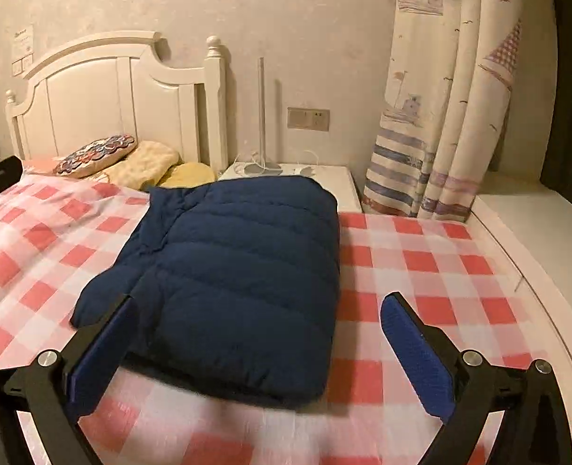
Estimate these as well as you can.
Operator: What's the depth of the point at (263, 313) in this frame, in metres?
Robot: ~0.239 metres
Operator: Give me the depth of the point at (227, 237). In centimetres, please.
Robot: ~27.5 centimetres
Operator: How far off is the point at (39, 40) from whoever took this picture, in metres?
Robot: ~0.900 metres
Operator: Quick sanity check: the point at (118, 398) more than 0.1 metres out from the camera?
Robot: Yes
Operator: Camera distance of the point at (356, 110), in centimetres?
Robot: ~118.4 centimetres
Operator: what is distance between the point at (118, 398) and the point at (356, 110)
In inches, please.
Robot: ~50.7 inches
